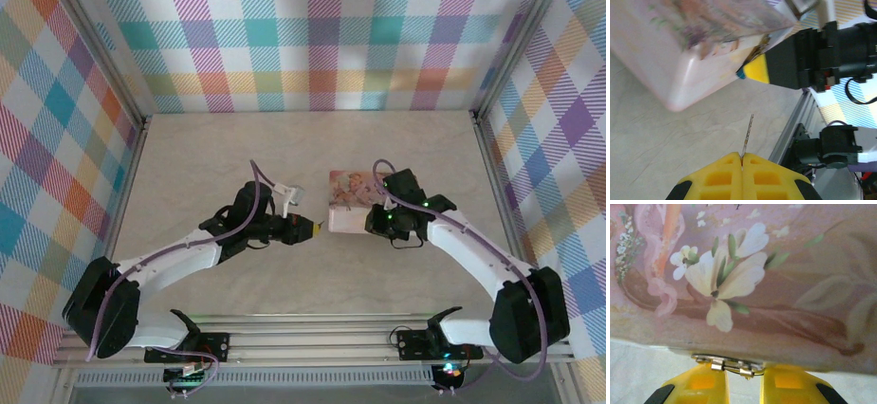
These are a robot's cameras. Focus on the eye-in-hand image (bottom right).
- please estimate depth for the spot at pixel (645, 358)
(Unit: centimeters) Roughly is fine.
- around 29 centimeters
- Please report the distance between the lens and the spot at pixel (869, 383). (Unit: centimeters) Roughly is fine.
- around 16 centimeters
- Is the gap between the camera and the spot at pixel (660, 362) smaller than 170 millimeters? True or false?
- false
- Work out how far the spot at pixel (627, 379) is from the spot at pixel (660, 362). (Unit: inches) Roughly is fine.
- around 4 inches
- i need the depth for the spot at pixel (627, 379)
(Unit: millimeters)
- around 323 millimeters
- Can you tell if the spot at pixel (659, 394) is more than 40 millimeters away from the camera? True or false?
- true
